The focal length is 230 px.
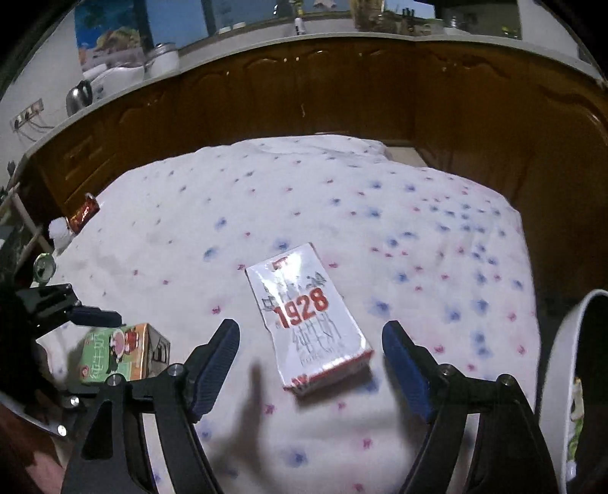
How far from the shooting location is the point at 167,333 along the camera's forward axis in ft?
0.513

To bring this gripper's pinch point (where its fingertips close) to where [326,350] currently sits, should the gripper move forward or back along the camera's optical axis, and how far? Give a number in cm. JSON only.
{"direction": "back", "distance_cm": 2.1}

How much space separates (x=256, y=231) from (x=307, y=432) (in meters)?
0.174

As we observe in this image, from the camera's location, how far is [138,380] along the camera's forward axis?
2.48 inches

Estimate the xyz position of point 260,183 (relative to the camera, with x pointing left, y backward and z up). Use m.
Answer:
(0.059, -0.273, 0.096)

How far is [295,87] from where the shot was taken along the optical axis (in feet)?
3.514

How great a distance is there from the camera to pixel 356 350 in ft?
0.342

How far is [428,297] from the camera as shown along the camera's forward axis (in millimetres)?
148

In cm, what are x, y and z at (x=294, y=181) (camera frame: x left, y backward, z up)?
(1.7, -26.5, 9.5)

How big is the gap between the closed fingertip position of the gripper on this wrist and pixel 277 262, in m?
0.047

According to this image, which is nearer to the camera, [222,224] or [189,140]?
[222,224]

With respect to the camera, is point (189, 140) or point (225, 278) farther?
point (189, 140)

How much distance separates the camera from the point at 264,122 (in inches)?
48.91

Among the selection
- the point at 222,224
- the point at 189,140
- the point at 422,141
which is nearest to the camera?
the point at 222,224

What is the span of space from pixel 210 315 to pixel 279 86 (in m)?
1.389

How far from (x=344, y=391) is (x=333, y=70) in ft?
4.726

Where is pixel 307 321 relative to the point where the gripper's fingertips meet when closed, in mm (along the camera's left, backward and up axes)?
(2, 7, 4)

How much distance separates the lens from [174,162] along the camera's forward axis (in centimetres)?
40.1

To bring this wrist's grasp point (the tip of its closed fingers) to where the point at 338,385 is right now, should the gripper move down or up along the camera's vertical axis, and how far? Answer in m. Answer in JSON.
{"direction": "down", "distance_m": 0.034}

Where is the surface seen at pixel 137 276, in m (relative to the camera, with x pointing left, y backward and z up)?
(0.186, -0.204, -0.016)

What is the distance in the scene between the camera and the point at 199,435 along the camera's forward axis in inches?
4.10

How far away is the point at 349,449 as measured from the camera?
3.68 inches

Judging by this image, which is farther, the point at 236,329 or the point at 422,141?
the point at 422,141

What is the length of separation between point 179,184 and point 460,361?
410 millimetres

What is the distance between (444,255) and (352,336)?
0.375 feet

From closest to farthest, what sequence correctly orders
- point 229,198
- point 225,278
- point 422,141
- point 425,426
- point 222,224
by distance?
point 425,426, point 225,278, point 222,224, point 229,198, point 422,141
